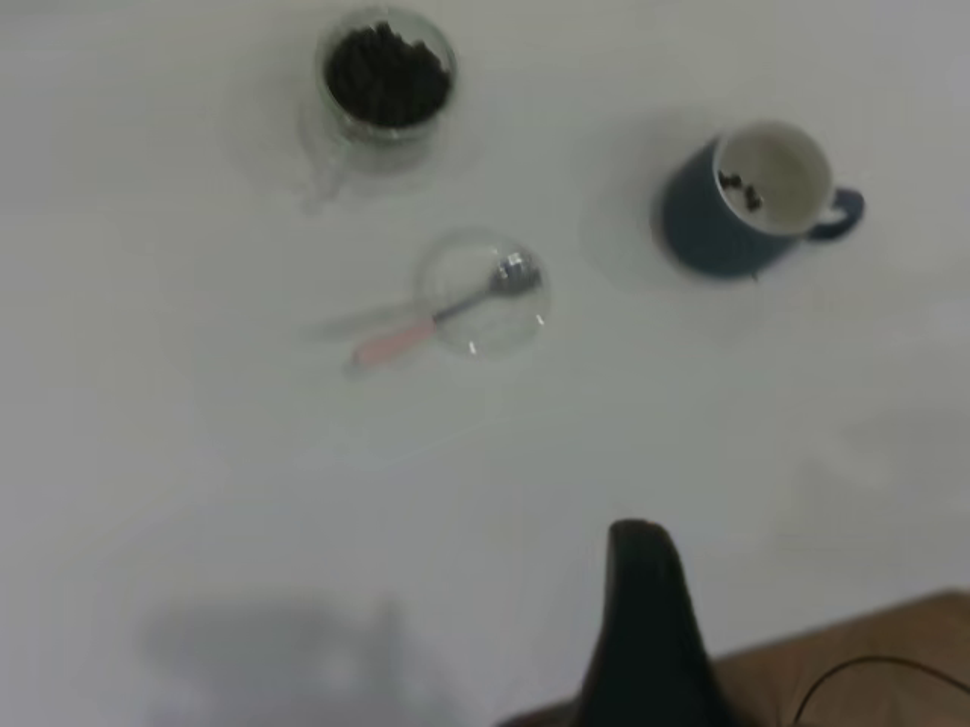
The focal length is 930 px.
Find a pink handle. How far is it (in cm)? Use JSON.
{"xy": [382, 349], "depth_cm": 59.5}
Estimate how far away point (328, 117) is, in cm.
62.2
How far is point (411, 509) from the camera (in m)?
0.58
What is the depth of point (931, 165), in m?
0.70
